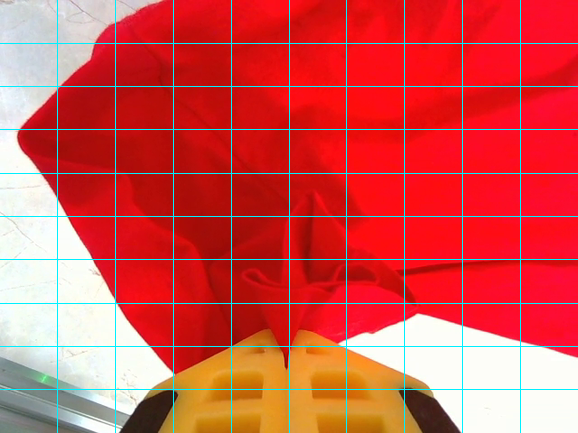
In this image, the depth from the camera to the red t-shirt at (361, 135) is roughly 16.6 centimeters.
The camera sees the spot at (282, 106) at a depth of 15.5 centimeters.
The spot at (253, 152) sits 15.6 centimeters from the camera.
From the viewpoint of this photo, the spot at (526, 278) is 20.1 centimeters away.
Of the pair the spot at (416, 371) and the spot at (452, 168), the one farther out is the spot at (416, 371).
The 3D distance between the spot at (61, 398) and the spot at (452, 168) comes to 23.8 centimeters.
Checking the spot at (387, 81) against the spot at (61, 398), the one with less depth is the spot at (387, 81).
